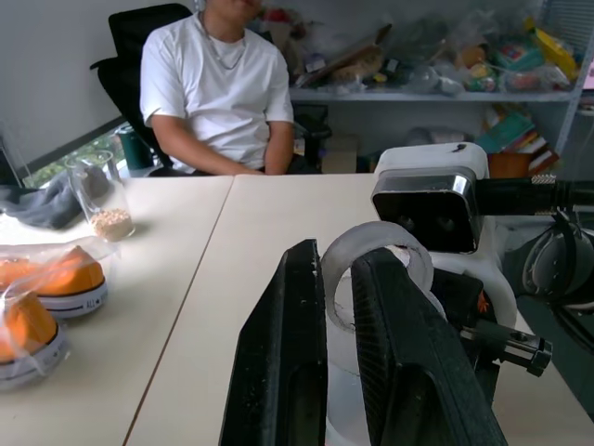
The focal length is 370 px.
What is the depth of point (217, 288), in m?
0.441
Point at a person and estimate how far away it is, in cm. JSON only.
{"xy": [219, 94], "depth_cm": 94.6}
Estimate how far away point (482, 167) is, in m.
0.143
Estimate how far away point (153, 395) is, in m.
0.321
